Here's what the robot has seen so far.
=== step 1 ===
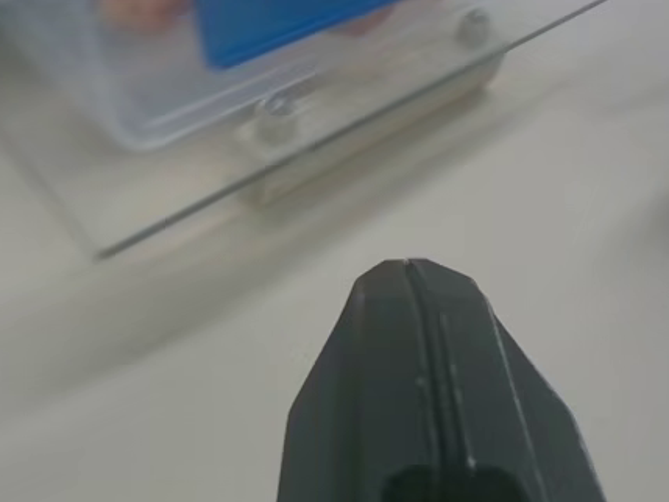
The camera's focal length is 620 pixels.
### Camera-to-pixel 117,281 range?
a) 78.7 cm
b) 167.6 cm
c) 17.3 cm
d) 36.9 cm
c

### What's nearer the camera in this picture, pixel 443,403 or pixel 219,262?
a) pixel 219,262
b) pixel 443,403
b

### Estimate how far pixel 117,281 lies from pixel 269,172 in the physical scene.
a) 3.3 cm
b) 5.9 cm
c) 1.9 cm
b

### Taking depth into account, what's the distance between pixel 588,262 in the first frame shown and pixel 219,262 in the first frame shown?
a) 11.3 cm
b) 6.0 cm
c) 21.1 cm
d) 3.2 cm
a

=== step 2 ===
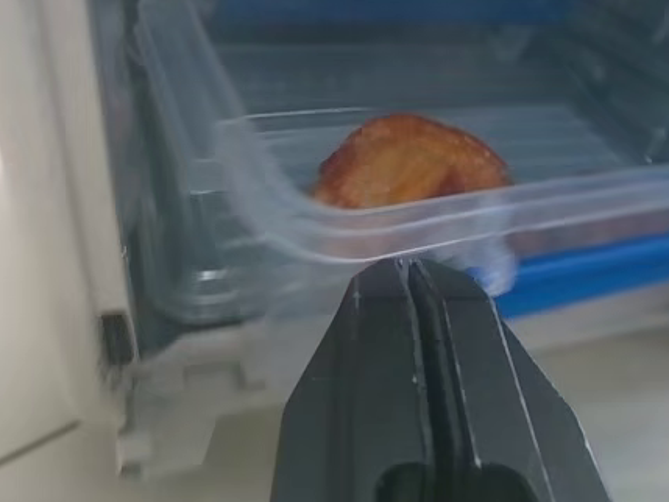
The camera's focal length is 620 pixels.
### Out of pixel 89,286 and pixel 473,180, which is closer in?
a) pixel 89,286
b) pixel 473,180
a

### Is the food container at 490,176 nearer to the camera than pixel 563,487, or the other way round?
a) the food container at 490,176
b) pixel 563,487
b

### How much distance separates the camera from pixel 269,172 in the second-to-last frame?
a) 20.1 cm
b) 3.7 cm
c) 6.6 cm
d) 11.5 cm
a

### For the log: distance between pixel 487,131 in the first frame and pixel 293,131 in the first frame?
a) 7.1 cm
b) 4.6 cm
a

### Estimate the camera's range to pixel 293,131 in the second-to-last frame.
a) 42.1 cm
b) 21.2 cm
b

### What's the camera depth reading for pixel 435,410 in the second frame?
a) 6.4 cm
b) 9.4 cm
a

